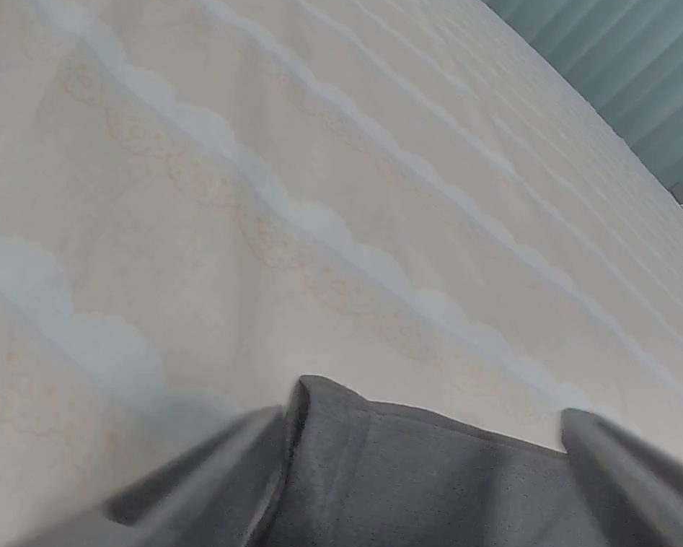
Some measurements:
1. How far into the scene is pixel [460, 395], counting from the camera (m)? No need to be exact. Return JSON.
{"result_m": 0.13}
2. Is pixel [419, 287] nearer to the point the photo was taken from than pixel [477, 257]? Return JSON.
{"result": true}
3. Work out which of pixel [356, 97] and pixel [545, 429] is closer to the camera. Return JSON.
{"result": "pixel [545, 429]"}
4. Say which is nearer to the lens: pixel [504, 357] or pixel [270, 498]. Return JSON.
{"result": "pixel [270, 498]"}
